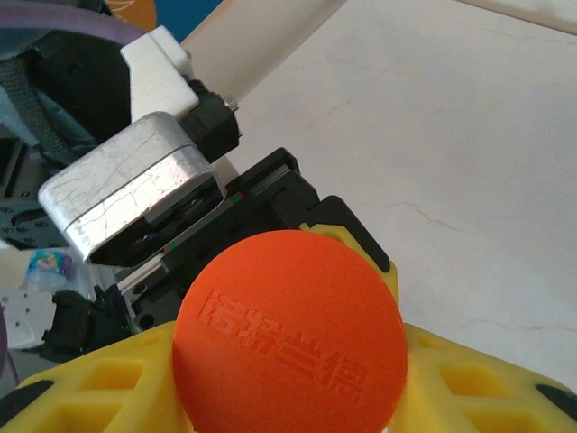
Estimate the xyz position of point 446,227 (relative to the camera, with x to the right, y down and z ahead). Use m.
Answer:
(0.187, 0.013, 0.412)

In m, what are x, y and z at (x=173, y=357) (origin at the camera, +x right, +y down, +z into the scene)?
(-0.023, 0.029, 0.073)

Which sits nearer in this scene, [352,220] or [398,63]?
[352,220]

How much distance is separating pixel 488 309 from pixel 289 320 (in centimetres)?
35.8

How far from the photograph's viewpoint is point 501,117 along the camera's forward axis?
1.436ft

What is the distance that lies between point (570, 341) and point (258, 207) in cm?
33.5

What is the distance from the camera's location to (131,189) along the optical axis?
91mm

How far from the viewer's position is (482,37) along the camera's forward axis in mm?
501

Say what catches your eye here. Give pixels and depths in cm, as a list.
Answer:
- scuffed silver block [134, 194]: 9.0 cm
- round cap [288, 343]: 7.2 cm

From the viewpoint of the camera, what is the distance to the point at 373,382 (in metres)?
0.06

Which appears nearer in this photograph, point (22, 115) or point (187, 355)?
point (187, 355)

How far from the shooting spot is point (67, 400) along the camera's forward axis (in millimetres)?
57

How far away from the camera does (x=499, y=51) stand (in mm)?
479

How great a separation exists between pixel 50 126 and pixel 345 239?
0.454 feet

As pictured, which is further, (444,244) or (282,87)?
(282,87)

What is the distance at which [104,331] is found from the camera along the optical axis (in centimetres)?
53.1

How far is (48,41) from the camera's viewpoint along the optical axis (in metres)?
0.14

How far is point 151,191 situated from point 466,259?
380mm
